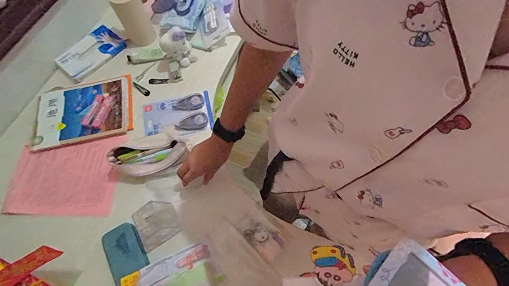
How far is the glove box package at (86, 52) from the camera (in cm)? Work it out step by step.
Edges: (64, 72), (115, 33)
Physical size ≈ 20.4 cm
Apparent size = √((115 - 64)² + (72 - 33)²) = 64 px
Focal length ≈ 270 px
Depth = focal length · physical size / apparent size = 270 · 20.4 / 64 = 86.1 cm
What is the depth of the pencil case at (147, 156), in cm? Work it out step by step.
Edges: (112, 166), (186, 143)
Physical size ≈ 19.1 cm
Apparent size = √((186 - 112)² + (166 - 143)²) = 77 px
Depth = focal length · physical size / apparent size = 270 · 19.1 / 77 = 67.0 cm
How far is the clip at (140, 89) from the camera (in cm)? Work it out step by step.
Edges: (132, 83), (149, 95)
Physical size ≈ 6.3 cm
Apparent size = √((149 - 132)² + (95 - 83)²) = 21 px
Depth = focal length · physical size / apparent size = 270 · 6.3 / 21 = 81.0 cm
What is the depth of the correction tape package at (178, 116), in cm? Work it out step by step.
Edges: (143, 125), (211, 109)
Physical size ≈ 19.3 cm
Apparent size = √((211 - 143)² + (125 - 109)²) = 70 px
Depth = focal length · physical size / apparent size = 270 · 19.3 / 70 = 74.4 cm
